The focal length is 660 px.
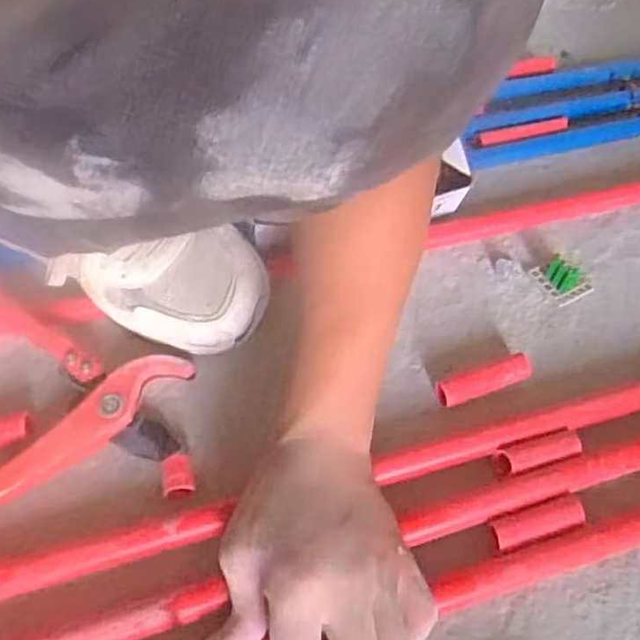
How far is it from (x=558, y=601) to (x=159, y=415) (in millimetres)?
293

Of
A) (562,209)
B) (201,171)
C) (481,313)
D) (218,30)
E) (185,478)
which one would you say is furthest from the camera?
(562,209)

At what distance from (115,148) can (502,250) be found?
1.401ft

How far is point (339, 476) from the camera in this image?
374 millimetres

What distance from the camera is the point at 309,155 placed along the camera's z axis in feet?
0.55

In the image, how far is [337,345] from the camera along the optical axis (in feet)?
1.29

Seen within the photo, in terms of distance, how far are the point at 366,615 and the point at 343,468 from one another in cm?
7.7

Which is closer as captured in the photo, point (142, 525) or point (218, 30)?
point (218, 30)

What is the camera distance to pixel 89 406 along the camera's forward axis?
46.2 cm

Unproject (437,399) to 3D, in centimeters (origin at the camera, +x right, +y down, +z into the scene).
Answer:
(8.6, 5.8, 47.8)

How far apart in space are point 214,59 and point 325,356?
10.27 inches

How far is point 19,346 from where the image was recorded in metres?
0.51

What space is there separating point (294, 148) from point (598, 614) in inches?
14.45

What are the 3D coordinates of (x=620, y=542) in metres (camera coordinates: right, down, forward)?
(0.185, 0.136, 0.395)

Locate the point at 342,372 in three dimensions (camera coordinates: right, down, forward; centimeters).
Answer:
(1.4, 3.1, 38.9)

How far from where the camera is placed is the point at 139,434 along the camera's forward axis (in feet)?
1.53

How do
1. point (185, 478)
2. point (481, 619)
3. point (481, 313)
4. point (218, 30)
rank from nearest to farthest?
point (218, 30), point (481, 619), point (185, 478), point (481, 313)

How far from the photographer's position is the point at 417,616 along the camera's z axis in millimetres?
360

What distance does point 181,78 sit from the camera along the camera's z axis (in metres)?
0.15

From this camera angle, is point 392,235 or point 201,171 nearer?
point 201,171

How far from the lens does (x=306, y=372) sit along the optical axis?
396mm

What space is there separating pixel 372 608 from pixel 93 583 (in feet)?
0.58

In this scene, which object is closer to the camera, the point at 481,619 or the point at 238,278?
the point at 481,619
